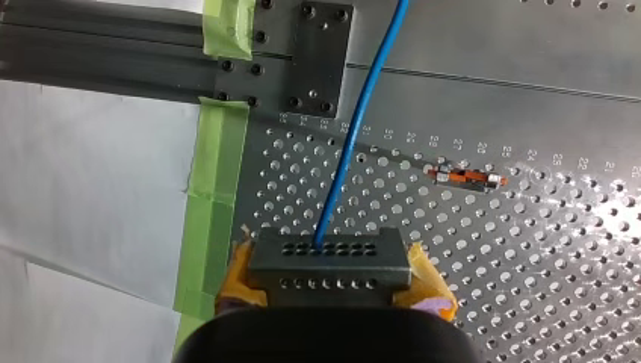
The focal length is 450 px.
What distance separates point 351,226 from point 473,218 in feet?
0.355

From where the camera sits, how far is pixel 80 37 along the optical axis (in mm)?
478

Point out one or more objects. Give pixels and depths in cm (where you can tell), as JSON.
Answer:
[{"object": "orange-tipped clip", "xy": [464, 176], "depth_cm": 24.0}, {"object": "dark grey connector", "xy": [328, 262]}, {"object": "blue cable", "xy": [356, 129]}]

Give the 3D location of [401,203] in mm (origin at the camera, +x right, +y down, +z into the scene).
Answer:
(71, 8, 407)

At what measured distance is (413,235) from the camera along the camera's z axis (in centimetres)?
41.0

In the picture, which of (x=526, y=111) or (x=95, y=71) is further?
(x=95, y=71)

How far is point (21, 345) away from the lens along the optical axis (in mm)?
523

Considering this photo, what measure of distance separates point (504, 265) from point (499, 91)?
0.485ft

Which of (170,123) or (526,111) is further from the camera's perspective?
(170,123)

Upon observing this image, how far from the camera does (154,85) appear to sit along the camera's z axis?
46.2 centimetres

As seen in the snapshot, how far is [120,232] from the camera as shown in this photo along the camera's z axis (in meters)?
0.474

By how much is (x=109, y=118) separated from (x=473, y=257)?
38.1cm

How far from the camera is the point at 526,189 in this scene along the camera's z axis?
1.261 ft

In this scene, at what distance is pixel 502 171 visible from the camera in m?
0.388

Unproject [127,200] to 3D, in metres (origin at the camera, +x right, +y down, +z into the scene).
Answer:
(-0.200, 0.006, 0.470)

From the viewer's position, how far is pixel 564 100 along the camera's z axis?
374mm

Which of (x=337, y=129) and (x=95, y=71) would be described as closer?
(x=337, y=129)

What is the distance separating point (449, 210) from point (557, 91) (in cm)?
13.0
